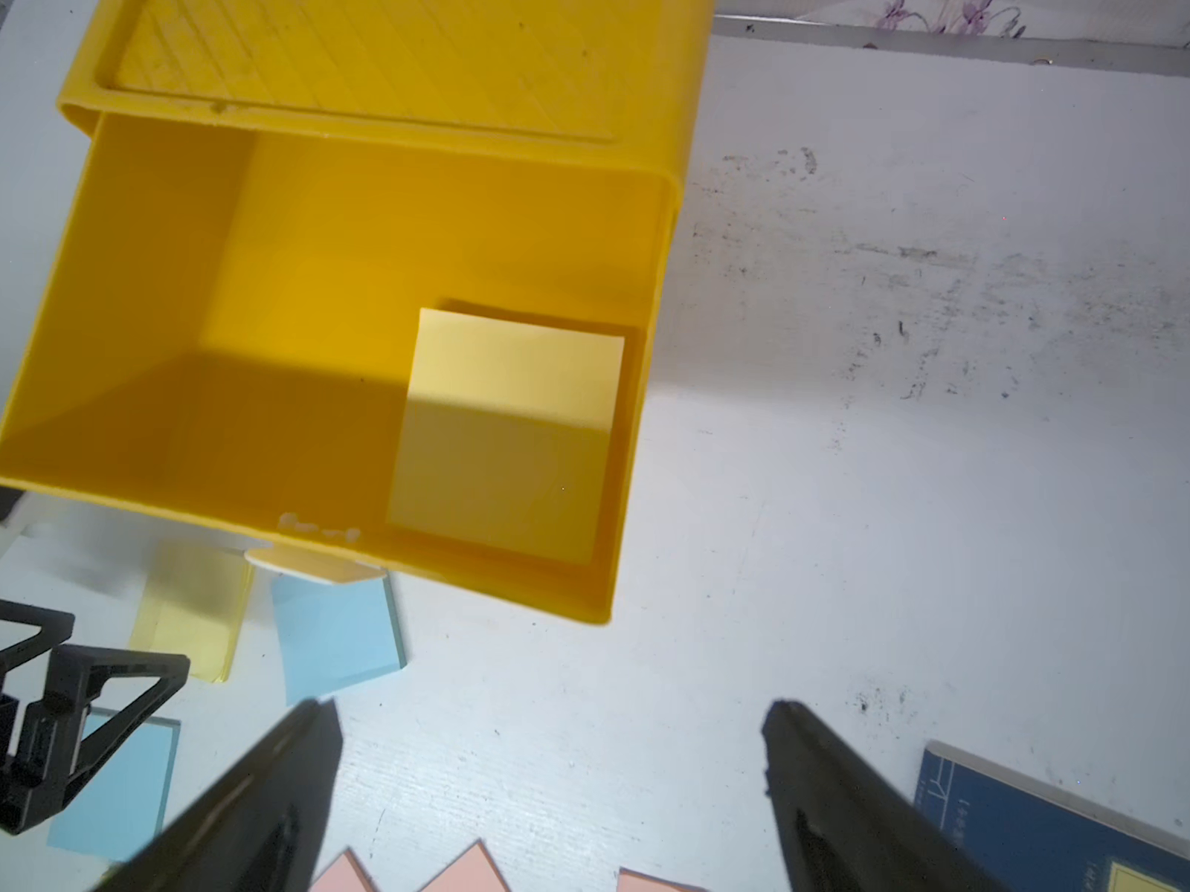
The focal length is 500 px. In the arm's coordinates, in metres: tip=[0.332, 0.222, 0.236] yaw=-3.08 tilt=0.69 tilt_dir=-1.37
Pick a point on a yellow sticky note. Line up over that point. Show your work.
Yellow sticky note: at (512, 398)
Spot straight below the gripper: (581, 614)
Offset right in the picture ≈ -0.019 m
Offset up in the picture ≈ 0.083 m
Picture right, in the arm's axes = (cos(yaw), sin(yaw)) = (cos(-3.08), sin(-3.08)) = (-0.998, -0.062)
Picture up, in the arm's axes = (-sin(yaw), cos(yaw)) = (0.062, -0.998)
Move = offset right × picture right + offset up × picture up = -0.019 × (-0.998, -0.062) + 0.083 × (0.062, -0.998) = (0.024, -0.082) m
Target = tip + move = (0.332, 0.222) + (0.024, -0.082) = (0.356, 0.140) m
Distance to move = √(0.024² + (-0.082)²) = 0.085 m
Lined up already (within 0.02 m)? 0.085 ≥ 0.02, so no
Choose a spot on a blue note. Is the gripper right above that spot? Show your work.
Blue note: at (338, 629)
Spot straight below the gripper: (581, 614)
Offset right in the picture ≈ -0.160 m
Offset up in the picture ≈ -0.011 m
Picture right, in the arm's axes = (cos(yaw), sin(yaw)) = (cos(-3.08), sin(-3.08)) = (-0.998, -0.062)
Picture up, in the arm's axes = (-sin(yaw), cos(yaw)) = (0.062, -0.998)
Move = offset right × picture right + offset up × picture up = -0.160 × (-0.998, -0.062) + (-0.011) × (0.062, -0.998) = (0.159, 0.021) m
Target = tip + move = (0.332, 0.222) + (0.159, 0.021) = (0.491, 0.243) m
Distance to move = √(0.159² + 0.021²) = 0.160 m
Lined up (within 0.02 m)? 0.160 ≥ 0.02, so no
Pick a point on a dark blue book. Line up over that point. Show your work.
Dark blue book: at (1052, 844)
Spot straight below the gripper: (581, 614)
Offset right in the picture ≈ 0.244 m
Offset up in the picture ≈ -0.104 m
Picture right, in the arm's axes = (cos(yaw), sin(yaw)) = (cos(-3.08), sin(-3.08)) = (-0.998, -0.062)
Picture up, in the arm's axes = (-sin(yaw), cos(yaw)) = (0.062, -0.998)
Move = offset right × picture right + offset up × picture up = 0.244 × (-0.998, -0.062) + (-0.104) × (0.062, -0.998) = (-0.250, 0.089) m
Target = tip + move = (0.332, 0.222) + (-0.250, 0.089) = (0.082, 0.311) m
Distance to move = √((-0.250)² + 0.089²) = 0.265 m
Lined up already (within 0.02 m)? 0.265 ≥ 0.02, so no
